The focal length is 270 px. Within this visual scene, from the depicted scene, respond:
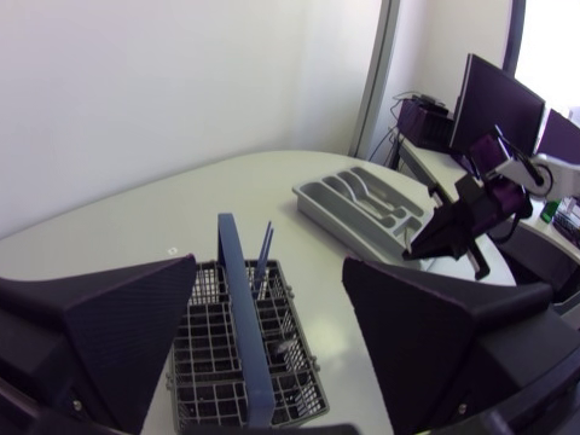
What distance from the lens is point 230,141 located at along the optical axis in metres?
0.838

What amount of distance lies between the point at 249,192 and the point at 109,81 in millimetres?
452

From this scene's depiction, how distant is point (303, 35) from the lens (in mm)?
798

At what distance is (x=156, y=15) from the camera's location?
0.441 meters

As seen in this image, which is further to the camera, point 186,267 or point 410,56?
point 410,56

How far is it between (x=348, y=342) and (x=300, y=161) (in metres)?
0.636

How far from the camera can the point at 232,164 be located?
2.681ft

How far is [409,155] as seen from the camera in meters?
1.298

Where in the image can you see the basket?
(245,355)

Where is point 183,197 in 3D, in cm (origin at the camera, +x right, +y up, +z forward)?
(-26.6, 4.7, 64.4)

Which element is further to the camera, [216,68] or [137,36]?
[216,68]

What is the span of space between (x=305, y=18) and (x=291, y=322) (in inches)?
35.98

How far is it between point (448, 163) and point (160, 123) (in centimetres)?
126.4

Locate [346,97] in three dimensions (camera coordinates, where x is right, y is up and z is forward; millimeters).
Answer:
(272, 558, 1181)

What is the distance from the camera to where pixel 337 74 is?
3.417ft

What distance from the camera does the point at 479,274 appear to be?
0.277 metres

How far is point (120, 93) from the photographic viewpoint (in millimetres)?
496
